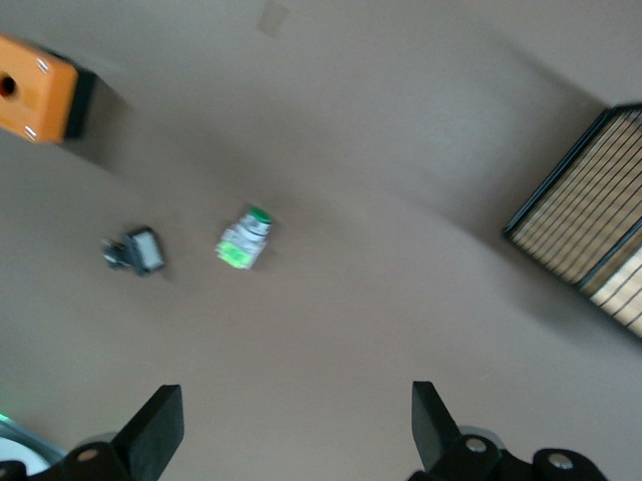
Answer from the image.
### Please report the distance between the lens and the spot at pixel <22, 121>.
It's about 14.3 in away.

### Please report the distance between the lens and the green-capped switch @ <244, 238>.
It's about 16.4 in away.

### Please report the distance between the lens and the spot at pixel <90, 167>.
It's about 17.2 in away.

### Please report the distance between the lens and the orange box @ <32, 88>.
It's about 13.9 in away.

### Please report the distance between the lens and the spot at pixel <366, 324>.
It's about 18.0 in away.

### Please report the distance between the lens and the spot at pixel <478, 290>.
It's about 17.1 in away.

